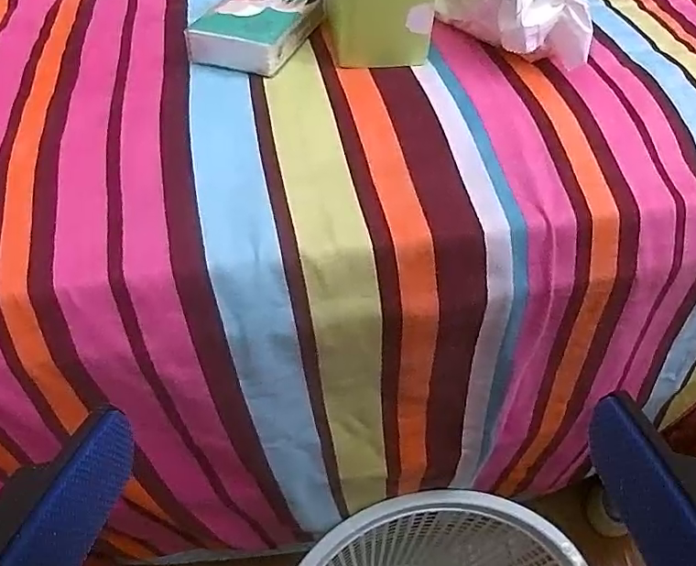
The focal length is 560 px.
[INFO] the point at column 191, row 233 distance from viewpoint: 23 centimeters
[INFO] the point at column 98, row 446 camera range: 10 centimeters
[INFO] depth of the point at column 87, row 527: 9 centimeters
[INFO] the point at column 657, row 342 distance from viewpoint: 32 centimeters
[INFO] depth difference (the point at column 236, row 161 farther than the point at column 616, row 429): 15 centimeters
[INFO] the point at column 471, row 561 ↔ the point at column 236, row 161 distance: 46 centimeters
[INFO] measured distance the point at column 98, row 446 to the point at column 616, row 429: 10 centimeters
[INFO] estimated depth of the point at column 471, row 561: 51 centimeters
